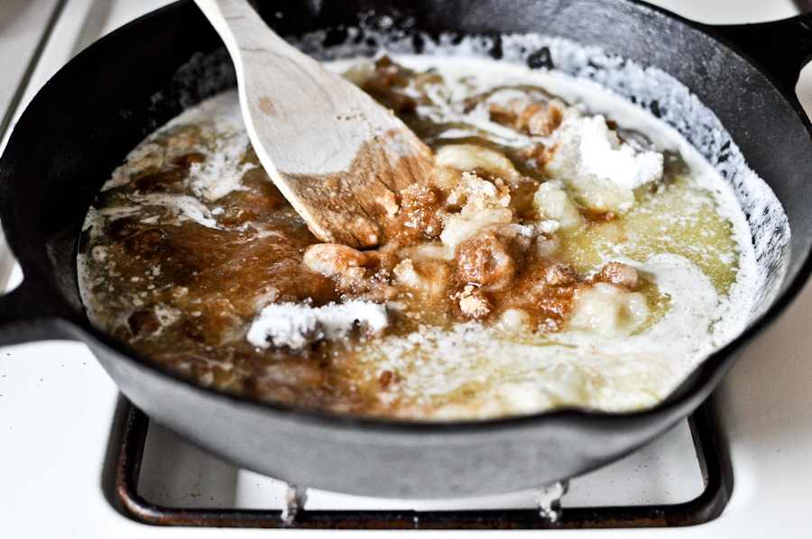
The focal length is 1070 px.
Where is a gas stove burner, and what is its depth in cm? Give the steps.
Pixel: (428, 518)
Edge pixels: (116, 491), (725, 500)
Size in the image = √((725 − 116)² + (500 − 491)²) = 609 px
Real size ≈ 22.0 cm
Distance from the camera = focal length × real size / size in the image = 1070 × 22.0 / 609 = 38.7 cm
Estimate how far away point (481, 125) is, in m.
0.535
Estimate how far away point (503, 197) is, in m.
0.461
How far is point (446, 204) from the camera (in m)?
0.469
